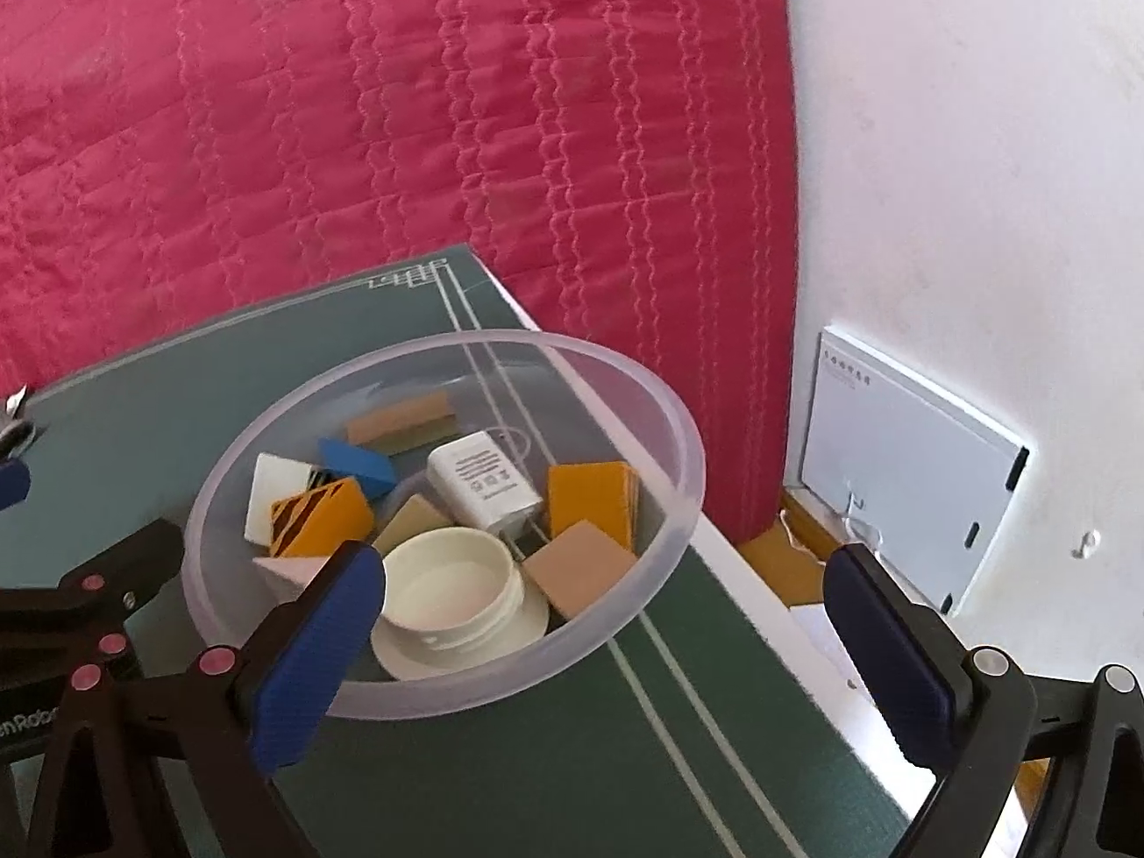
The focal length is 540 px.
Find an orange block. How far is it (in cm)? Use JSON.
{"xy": [601, 493], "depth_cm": 20.0}
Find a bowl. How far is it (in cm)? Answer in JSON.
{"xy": [553, 399], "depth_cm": 30.3}
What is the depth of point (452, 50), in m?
0.50
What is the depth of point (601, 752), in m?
0.14
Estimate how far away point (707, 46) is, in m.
0.60
